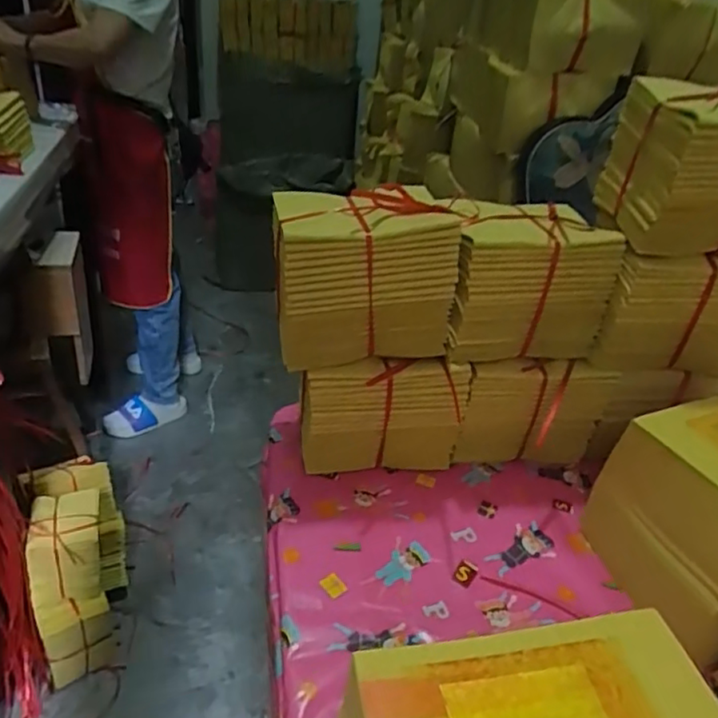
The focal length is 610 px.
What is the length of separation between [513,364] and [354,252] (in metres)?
0.21

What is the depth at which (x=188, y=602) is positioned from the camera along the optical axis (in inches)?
52.76

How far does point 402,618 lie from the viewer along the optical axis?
53.1 cm

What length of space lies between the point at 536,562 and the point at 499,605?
0.225 ft

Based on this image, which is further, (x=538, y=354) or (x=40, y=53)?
(x=40, y=53)

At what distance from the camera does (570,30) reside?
1124 mm

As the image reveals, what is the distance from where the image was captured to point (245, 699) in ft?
3.92

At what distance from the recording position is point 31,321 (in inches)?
52.03

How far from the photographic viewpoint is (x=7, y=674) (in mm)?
1131

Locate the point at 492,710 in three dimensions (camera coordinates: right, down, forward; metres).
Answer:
(0.084, 0.221, 0.387)

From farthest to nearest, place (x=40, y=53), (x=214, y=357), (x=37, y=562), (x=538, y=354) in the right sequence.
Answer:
(x=214, y=357) > (x=40, y=53) > (x=37, y=562) > (x=538, y=354)

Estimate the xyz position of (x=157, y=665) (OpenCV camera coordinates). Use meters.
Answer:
(-0.406, 0.619, 1.241)

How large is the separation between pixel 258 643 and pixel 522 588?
34.91 inches

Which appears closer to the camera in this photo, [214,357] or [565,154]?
[565,154]

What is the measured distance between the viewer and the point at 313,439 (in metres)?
0.63

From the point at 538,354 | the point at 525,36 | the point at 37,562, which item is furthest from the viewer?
the point at 525,36

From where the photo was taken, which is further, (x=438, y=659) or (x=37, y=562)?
(x=37, y=562)

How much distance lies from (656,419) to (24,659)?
1174 mm

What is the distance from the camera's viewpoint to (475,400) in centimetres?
64.2

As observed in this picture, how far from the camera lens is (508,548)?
60.1 cm

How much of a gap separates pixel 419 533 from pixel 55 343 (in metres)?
1.15

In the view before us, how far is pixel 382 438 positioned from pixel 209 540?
979mm

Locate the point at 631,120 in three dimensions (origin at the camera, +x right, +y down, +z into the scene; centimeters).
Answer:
(26.2, -22.9, 59.1)
